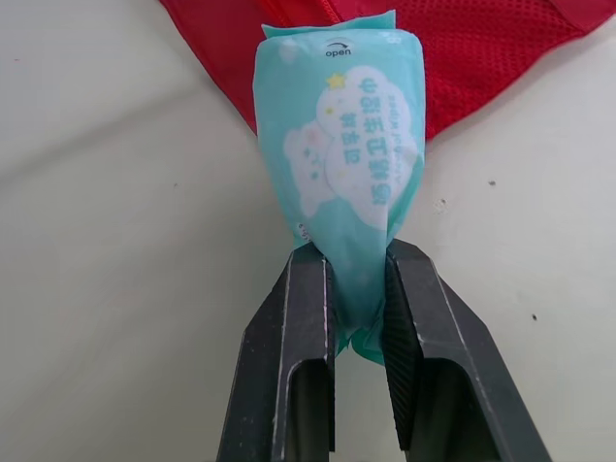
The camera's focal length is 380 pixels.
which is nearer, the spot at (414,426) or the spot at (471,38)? spot at (414,426)
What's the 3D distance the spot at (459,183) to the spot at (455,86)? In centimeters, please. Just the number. 4.1
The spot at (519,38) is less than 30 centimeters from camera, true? yep
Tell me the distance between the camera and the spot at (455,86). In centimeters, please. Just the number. 14.1
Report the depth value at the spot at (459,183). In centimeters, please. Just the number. 12.6
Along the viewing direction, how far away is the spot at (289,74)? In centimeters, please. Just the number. 8.8
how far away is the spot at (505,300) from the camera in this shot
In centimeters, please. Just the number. 11.2
